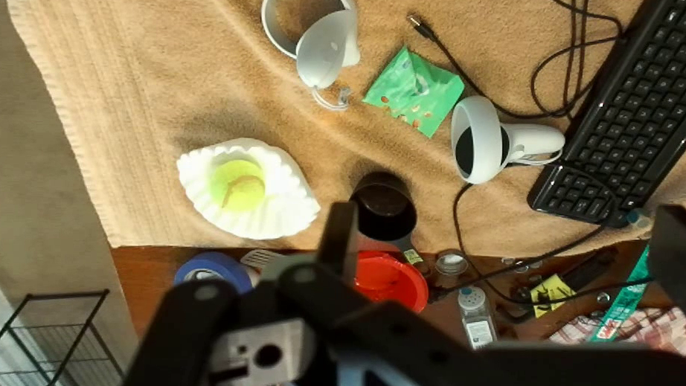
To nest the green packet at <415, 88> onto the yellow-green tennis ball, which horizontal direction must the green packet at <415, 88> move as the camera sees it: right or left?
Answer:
Left.
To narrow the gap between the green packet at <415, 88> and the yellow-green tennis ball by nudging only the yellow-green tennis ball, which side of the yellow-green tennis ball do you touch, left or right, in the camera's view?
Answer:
Left.
